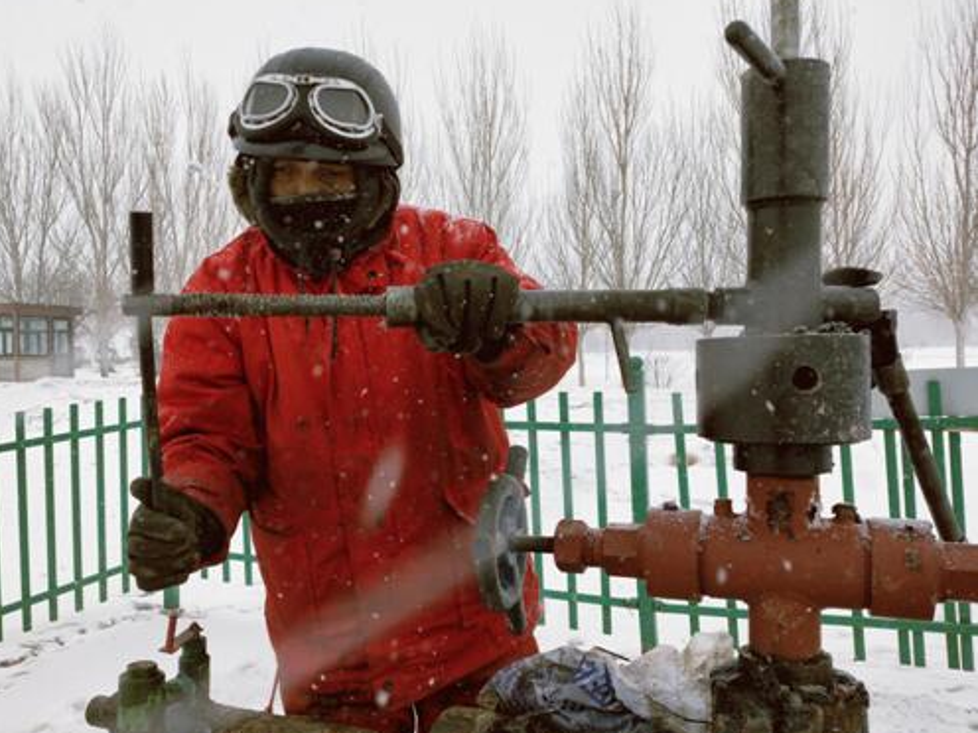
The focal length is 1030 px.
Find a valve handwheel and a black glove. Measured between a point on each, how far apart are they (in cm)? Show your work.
Valve handwheel: at (499, 542), depth ≈ 124.5 cm
Black glove: at (168, 534), depth ≈ 146.3 cm
Gap across the image ≈ 45.6 cm
Depth gap = 146.3 − 124.5 = 21.8 cm
Total distance = √(gap across the image² + depth gap²) = √(45.6² + 21.8²) = 50.5 cm
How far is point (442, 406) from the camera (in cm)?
188.4
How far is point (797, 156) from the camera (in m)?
1.135
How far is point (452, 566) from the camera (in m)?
1.896
